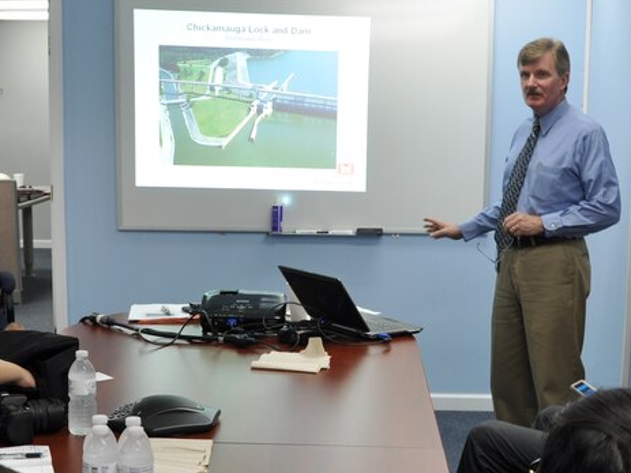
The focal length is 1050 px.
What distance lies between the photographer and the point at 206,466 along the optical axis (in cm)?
227

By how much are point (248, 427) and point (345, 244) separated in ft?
10.1

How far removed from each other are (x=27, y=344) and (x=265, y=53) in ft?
10.5

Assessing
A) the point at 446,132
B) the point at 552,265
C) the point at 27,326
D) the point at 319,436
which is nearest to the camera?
the point at 319,436

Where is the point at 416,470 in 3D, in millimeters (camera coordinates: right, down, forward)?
(225, 523, 2317)

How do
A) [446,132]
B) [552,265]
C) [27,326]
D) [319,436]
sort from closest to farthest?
[319,436], [552,265], [446,132], [27,326]

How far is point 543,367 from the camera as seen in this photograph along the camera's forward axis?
424cm

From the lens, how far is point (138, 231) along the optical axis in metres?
5.73

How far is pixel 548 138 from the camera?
4270mm

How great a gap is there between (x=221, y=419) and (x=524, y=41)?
3406mm

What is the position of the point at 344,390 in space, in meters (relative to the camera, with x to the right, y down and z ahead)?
(0.08, 0.45, 3.04)

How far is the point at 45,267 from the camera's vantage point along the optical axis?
35.0 feet

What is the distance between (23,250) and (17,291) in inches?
54.5

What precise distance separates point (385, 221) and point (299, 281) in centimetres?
183

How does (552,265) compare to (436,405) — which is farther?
(436,405)

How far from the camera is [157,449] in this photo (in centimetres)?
228

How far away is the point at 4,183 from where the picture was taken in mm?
8150

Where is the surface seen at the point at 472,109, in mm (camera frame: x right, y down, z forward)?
(813, -654, 5502)

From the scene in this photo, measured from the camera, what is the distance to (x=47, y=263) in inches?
432

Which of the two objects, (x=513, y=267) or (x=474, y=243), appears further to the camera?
(x=474, y=243)

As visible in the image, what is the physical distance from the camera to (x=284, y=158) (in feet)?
18.5

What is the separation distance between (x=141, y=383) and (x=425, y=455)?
0.97 m

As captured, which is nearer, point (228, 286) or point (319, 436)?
point (319, 436)
